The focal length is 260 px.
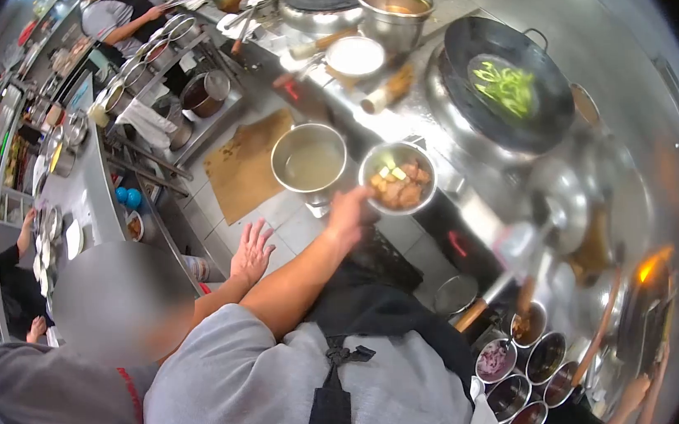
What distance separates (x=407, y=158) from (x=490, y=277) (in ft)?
1.765

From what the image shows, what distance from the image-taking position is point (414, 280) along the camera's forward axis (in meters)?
1.359

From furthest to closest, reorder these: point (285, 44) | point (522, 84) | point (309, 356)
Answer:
point (285, 44) → point (522, 84) → point (309, 356)

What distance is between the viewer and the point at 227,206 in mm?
1554

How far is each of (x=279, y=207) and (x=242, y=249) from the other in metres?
0.872

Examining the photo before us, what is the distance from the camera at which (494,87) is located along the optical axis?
57.9cm

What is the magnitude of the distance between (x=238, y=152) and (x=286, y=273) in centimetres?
142.8

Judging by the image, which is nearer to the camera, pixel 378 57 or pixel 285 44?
pixel 378 57

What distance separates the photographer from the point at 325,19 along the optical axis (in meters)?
0.817

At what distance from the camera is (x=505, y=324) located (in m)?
0.599

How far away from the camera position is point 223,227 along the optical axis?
60.77 inches

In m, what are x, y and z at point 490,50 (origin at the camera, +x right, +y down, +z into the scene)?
(0.507, -0.541, 0.608)

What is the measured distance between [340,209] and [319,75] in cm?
51.5

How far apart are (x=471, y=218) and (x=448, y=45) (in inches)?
18.27

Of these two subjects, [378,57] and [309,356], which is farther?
[378,57]

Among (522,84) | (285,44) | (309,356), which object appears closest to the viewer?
(309,356)

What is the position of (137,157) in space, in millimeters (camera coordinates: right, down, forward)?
(-1275, -366, 1210)

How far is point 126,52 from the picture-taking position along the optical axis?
87.5 cm

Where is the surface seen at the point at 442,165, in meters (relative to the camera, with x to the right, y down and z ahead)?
(0.270, -0.124, 0.626)

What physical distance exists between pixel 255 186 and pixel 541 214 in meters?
1.431

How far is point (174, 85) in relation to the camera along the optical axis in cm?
148.2

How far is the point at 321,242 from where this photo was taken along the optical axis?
1.442ft
